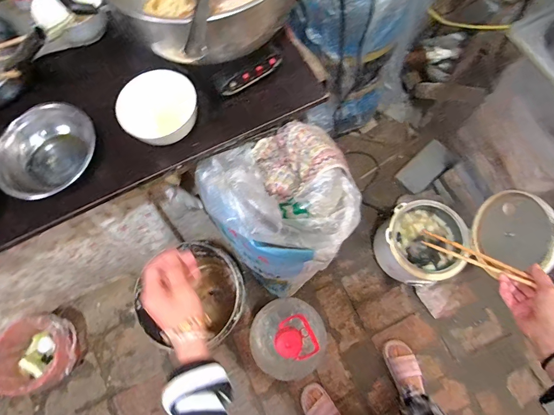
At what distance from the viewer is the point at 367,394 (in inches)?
46.75

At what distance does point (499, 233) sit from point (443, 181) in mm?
379

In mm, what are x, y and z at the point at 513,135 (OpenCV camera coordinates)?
(677, -208, 947)

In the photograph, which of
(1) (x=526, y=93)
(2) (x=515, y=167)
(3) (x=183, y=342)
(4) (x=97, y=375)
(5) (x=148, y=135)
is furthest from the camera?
(4) (x=97, y=375)

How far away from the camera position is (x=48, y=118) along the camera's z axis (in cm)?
60.1

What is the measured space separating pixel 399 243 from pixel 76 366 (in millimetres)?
1216

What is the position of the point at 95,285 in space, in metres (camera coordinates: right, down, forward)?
(-0.666, 0.288, 1.199)

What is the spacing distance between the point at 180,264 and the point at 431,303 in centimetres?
114.0

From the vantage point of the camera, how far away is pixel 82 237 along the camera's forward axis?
0.900 m

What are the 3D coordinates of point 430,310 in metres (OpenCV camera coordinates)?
(0.589, 0.397, 1.264)

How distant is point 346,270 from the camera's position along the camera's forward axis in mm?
1273

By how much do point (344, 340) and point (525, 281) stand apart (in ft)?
2.659

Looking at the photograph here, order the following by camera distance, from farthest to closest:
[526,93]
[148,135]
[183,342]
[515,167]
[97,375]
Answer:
[97,375], [515,167], [526,93], [148,135], [183,342]

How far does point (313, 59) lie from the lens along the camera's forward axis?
73.5 cm

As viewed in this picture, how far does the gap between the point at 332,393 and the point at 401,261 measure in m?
0.540

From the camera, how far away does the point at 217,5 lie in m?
0.620

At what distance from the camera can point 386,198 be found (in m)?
1.356

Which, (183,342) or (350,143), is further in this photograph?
(350,143)

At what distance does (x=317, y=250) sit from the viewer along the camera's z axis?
2.120 feet

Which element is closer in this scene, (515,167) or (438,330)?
(515,167)

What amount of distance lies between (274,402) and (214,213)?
34.02 inches

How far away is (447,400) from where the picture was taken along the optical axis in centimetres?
120.9

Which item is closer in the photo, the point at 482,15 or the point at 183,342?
the point at 183,342
